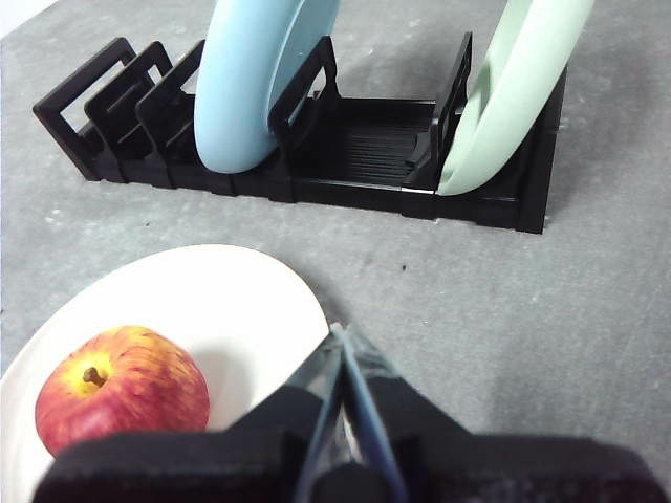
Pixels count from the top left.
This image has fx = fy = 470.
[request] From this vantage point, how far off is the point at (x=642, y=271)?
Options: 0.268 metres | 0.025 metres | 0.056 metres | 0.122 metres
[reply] 0.268 metres
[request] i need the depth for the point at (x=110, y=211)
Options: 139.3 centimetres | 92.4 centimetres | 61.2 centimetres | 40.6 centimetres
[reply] 40.6 centimetres
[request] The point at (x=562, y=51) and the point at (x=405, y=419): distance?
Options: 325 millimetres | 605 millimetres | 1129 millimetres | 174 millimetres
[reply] 174 millimetres
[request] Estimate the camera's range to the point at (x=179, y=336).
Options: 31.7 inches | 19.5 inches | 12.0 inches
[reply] 12.0 inches
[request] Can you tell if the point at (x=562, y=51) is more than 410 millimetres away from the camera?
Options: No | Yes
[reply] No
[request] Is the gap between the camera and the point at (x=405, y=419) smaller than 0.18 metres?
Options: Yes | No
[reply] Yes
